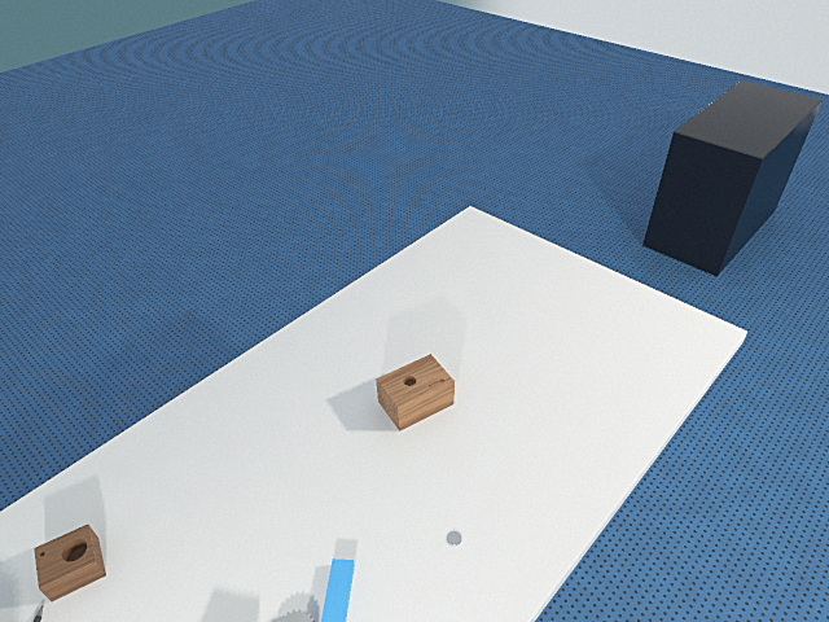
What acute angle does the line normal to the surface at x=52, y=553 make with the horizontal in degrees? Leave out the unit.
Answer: 90
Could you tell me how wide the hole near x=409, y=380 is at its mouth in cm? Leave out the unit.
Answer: 1.9
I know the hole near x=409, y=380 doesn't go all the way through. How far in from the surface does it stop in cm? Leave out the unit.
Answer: 1.4
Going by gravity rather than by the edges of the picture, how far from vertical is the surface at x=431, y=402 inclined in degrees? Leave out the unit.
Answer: 0
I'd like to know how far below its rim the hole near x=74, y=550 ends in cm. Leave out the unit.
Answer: 2.1
